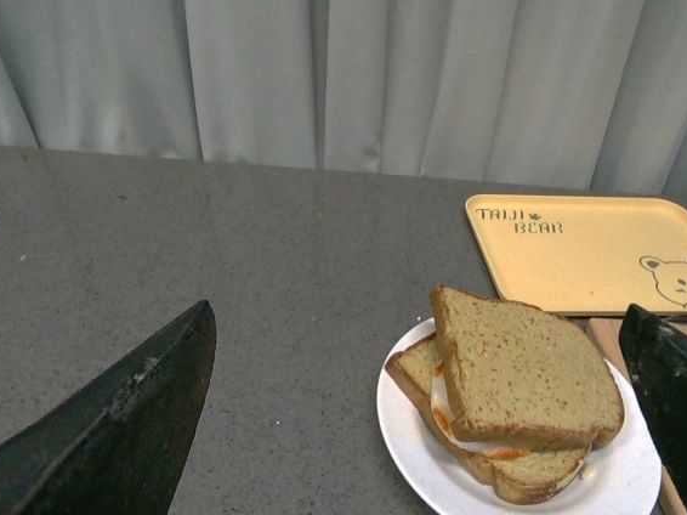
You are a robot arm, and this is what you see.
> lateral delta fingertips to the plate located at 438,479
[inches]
1.4 right
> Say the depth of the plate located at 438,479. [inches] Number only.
12.5
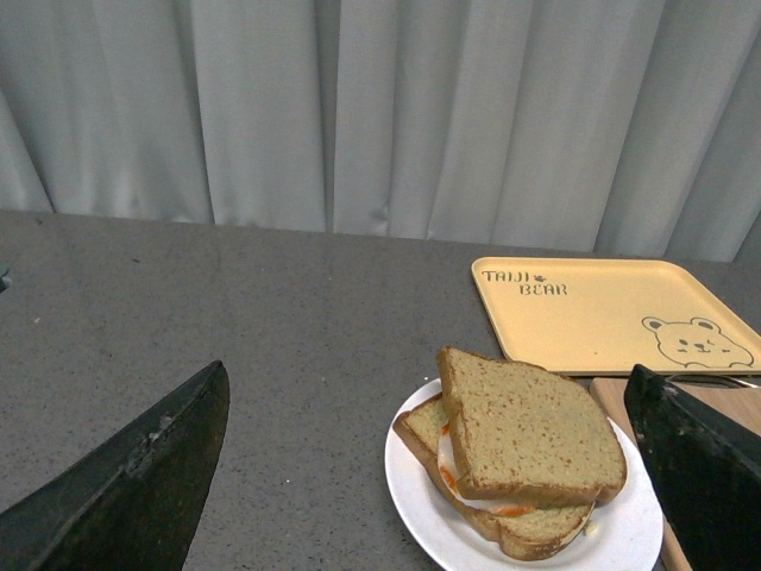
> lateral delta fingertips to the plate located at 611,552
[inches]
5.7 right
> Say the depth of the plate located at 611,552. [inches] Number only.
12.5
